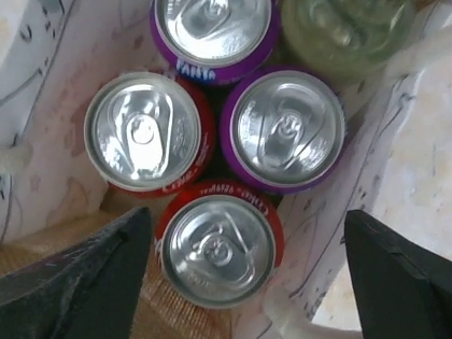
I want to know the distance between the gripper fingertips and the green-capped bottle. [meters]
0.093
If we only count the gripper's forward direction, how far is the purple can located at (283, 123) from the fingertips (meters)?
0.057
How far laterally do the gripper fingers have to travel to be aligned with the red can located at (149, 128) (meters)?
0.046 left
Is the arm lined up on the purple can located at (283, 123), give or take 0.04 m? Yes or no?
Yes
